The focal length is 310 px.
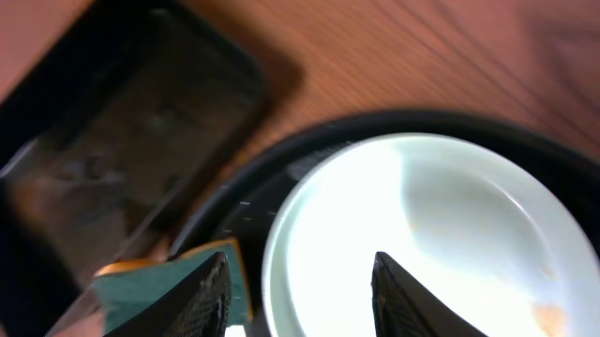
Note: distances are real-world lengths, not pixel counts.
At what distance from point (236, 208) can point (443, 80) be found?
0.183 m

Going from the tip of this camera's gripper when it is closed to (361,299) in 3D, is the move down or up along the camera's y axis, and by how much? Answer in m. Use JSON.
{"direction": "down", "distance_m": 0.053}

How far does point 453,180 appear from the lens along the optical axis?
19.8 cm

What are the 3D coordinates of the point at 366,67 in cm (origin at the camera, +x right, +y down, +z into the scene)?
(5.4, -7.8, 23.9)

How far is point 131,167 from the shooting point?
26.5 cm

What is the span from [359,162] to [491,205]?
87 mm

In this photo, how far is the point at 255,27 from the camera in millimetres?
266

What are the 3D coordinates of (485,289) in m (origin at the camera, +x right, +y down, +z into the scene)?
(0.116, 0.075, 0.185)

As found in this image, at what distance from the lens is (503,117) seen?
211 mm

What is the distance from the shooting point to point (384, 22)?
243 mm

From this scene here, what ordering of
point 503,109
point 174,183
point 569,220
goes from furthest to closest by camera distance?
point 174,183 > point 503,109 > point 569,220

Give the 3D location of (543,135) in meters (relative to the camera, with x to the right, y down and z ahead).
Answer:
(0.157, -0.020, 0.192)

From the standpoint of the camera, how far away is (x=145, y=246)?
240mm

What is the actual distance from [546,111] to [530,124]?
1.4 cm

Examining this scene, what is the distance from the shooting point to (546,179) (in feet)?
0.621

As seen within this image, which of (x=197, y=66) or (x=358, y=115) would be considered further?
(x=197, y=66)

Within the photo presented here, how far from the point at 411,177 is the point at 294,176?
82mm

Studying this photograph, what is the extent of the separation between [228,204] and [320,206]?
7.1 centimetres

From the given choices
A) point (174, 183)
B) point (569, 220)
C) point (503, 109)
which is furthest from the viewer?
point (174, 183)

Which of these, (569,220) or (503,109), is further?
(503,109)

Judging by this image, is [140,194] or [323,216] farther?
[140,194]

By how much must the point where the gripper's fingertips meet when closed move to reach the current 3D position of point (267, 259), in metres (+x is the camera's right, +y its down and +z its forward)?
(-0.020, 0.029, 0.113)

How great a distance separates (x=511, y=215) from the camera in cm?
18.7

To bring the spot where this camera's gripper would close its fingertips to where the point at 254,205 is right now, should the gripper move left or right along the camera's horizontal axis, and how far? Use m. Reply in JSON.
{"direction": "left", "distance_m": 0.032}

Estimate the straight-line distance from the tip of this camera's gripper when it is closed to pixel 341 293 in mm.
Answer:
124

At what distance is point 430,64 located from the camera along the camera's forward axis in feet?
0.752

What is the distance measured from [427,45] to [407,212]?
13.1 cm
